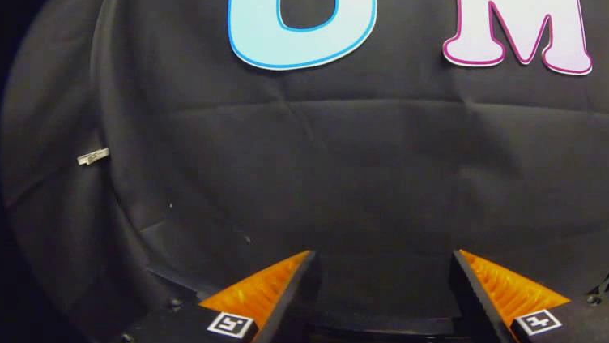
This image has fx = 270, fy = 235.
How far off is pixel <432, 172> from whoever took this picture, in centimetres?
approx. 43.2 centimetres

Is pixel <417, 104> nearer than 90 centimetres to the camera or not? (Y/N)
Y

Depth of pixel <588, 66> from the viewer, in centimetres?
approx. 24.3 centimetres

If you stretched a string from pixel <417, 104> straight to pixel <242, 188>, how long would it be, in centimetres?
approx. 39.4 centimetres

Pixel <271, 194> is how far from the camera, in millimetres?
approx. 542 millimetres

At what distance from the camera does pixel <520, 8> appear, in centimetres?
approx. 25.7 centimetres

